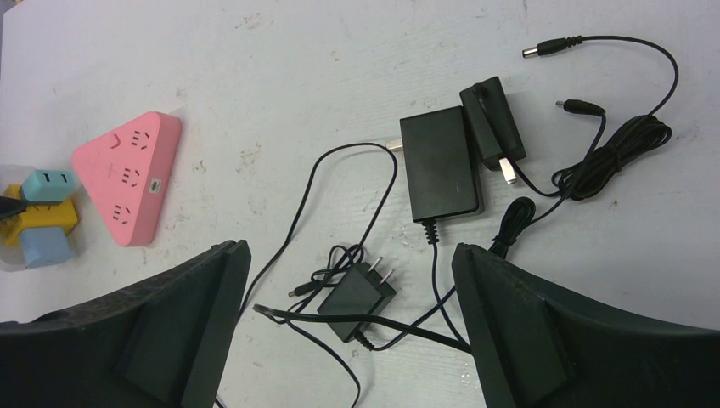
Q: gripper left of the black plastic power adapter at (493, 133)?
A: yes
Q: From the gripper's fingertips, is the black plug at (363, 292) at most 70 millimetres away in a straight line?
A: no
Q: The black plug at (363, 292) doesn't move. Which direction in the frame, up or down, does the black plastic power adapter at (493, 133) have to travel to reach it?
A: down
